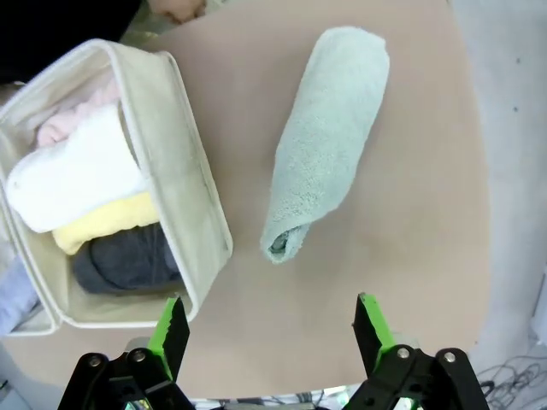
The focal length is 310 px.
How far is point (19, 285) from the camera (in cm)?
35.9
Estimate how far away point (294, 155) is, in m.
0.208
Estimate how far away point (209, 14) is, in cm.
31.2
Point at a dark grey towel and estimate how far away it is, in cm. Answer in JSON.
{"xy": [126, 260], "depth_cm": 34.1}
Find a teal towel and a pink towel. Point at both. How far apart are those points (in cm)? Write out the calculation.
Teal towel: pixel (343, 84), depth: about 24.2 cm
Pink towel: pixel (55, 130), depth: about 29.0 cm
Gap in the image plane: about 31.4 cm
Depth gap = 29.0 - 24.2 = 4.8 cm
Straight-line distance = sqrt(gap in the image plane^2 + depth gap^2) = sqrt(31.4^2 + 4.8^2) = 31.8 cm
